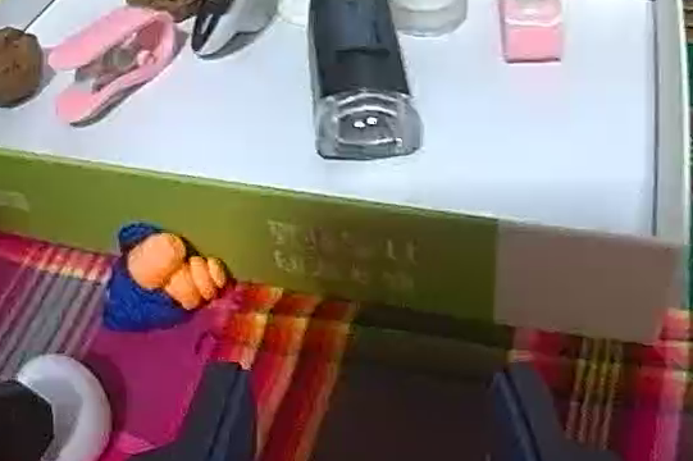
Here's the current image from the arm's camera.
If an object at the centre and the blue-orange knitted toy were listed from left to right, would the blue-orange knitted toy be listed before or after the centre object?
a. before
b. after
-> a. before
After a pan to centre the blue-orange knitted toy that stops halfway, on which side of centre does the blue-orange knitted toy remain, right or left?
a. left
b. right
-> a. left
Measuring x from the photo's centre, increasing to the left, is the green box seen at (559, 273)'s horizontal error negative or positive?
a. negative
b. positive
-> a. negative
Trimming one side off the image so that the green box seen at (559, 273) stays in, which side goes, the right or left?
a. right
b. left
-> b. left
